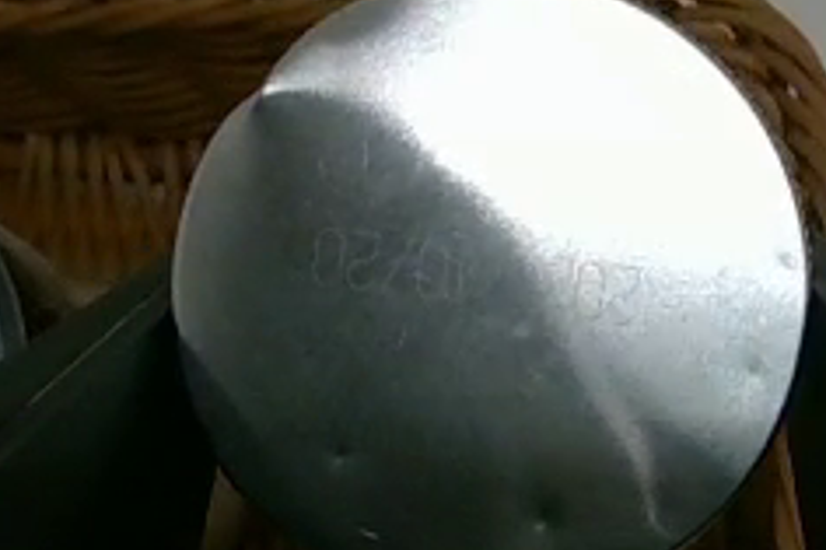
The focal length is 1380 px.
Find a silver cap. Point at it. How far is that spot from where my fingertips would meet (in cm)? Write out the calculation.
Where the fingertips would meet: pixel (502, 275), depth ≈ 14.9 cm
Silver cap: pixel (491, 275), depth ≈ 11.2 cm
Ahead = object depth - fingertip depth = 11.2 - 14.9 = -3.7 cm
Right of the fingertips ≈ 0.0 cm
Down from the fingertips ≈ -0.5 cm
Distance = √(ahead² + right² + down²) = √((-3.7)² + 0.0² + (-0.5)²) = 3.7 cm
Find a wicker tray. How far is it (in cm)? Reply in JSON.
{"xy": [26, 99], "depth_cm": 28.1}
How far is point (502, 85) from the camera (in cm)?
11.5
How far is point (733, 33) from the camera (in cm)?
24.3
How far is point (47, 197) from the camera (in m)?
0.295
